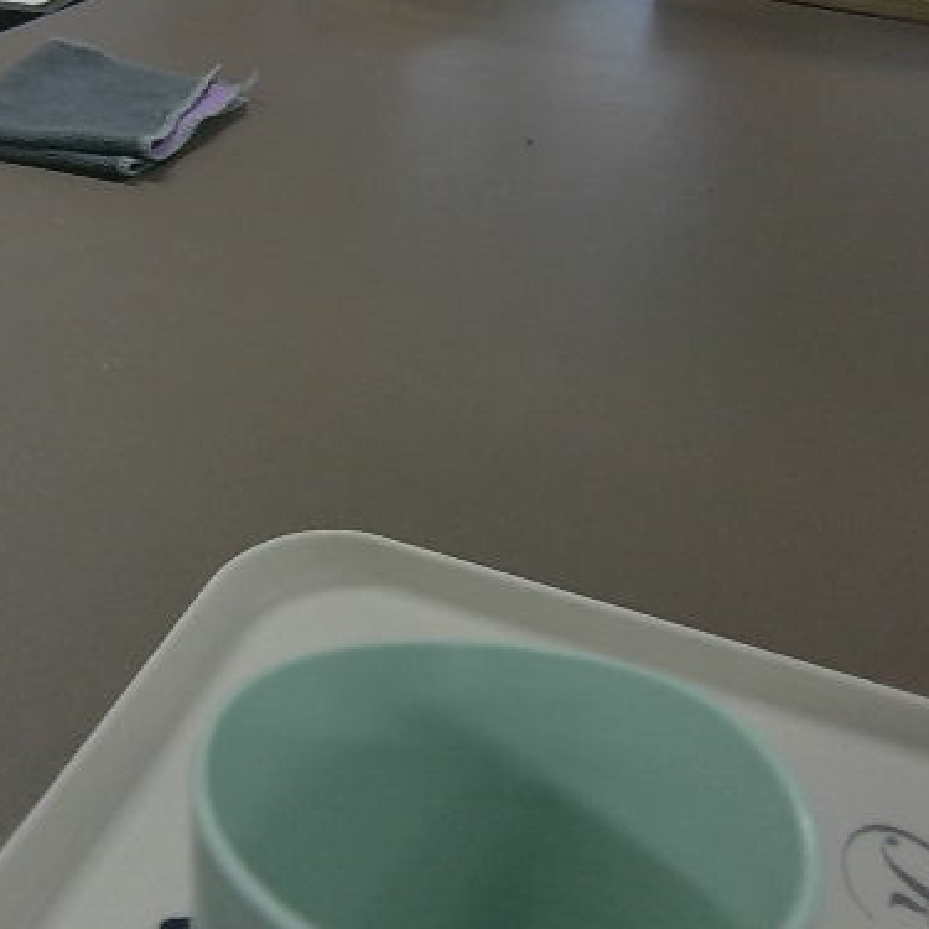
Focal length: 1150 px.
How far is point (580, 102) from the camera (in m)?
0.614
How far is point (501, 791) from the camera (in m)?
0.169
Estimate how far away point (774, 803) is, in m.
0.147
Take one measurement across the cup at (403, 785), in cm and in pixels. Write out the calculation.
True size ≈ 7.6 cm
Edge pixels: (194, 785), (793, 785)
Apparent size = 793 - 194 = 599 px
